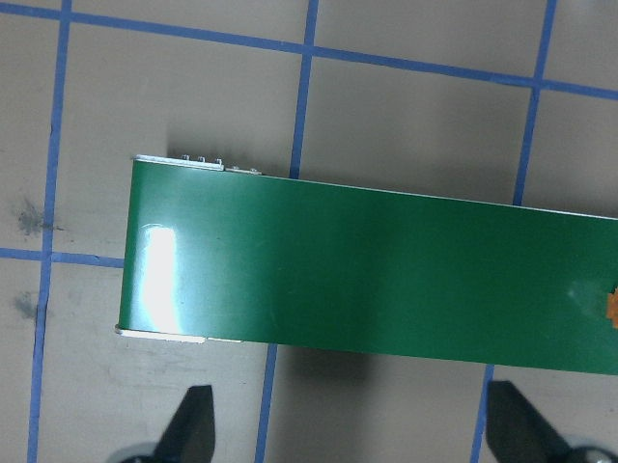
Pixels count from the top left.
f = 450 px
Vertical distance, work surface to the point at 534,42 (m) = 0.00
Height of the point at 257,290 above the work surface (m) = 0.07
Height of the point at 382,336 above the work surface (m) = 0.07
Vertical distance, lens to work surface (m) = 0.47
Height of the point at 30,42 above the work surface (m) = 0.00
